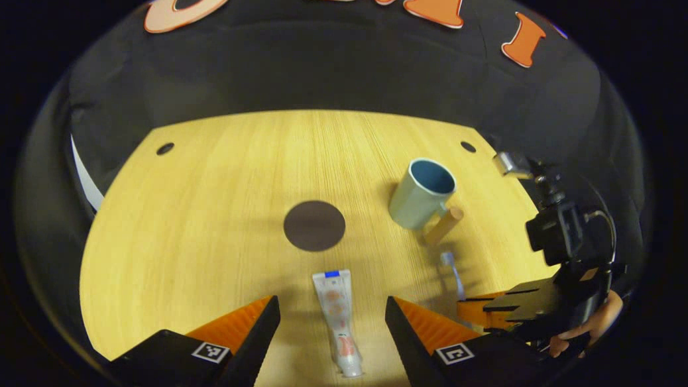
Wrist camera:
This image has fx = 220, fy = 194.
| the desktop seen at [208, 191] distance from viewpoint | 0.360 meters |
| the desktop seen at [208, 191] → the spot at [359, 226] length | 0.304 meters |
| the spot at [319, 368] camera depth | 0.184 meters |
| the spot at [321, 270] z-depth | 0.291 meters |
